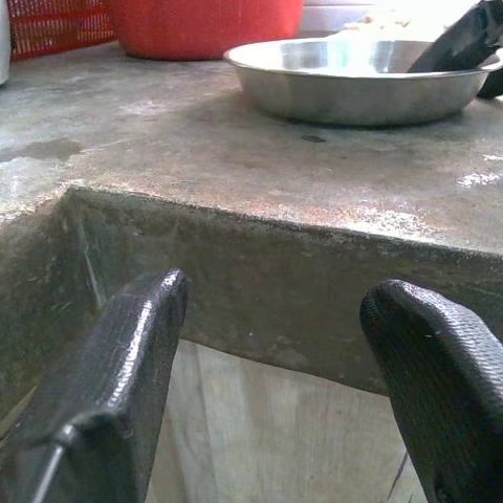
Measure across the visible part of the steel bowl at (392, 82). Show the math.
Real size ≈ 13.5 cm
Endpoints: (237, 74), (479, 88)
Size in the image = √((479 - 237)² + (88 - 74)²) = 242 px
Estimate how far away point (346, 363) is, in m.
0.176
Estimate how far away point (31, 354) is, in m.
0.178
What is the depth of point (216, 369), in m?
0.232
